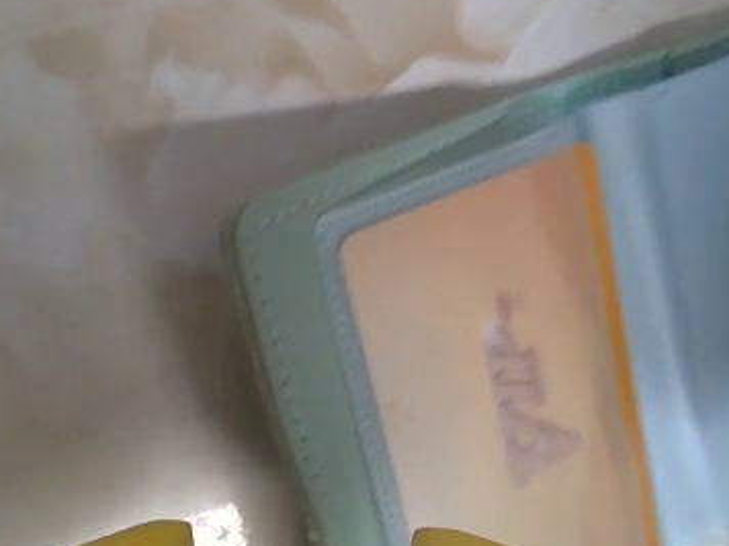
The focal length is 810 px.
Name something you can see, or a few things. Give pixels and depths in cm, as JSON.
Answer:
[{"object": "card holder", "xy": [721, 264], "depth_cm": 16.5}]

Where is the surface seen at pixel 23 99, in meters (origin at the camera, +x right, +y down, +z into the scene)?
(-0.045, -0.023, 0.103)

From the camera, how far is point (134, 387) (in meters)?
0.115

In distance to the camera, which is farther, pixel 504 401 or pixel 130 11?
pixel 504 401

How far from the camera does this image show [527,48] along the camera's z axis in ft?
0.481

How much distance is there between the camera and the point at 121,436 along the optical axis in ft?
0.375

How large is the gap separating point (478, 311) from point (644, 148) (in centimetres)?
4.8

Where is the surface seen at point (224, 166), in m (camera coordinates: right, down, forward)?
(-0.021, -0.016, 0.119)

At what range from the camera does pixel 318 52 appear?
0.125 metres

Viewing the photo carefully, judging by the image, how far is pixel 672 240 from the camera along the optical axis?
15.6cm

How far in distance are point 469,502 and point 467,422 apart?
0.014 m

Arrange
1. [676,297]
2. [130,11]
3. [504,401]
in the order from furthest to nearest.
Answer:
[676,297] → [504,401] → [130,11]

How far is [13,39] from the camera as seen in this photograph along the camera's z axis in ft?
0.333

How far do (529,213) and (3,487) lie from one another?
0.298ft

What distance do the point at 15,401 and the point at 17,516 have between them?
1.6 cm

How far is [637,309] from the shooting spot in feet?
0.500

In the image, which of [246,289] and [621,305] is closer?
[246,289]

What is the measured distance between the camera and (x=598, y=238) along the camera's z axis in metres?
0.146
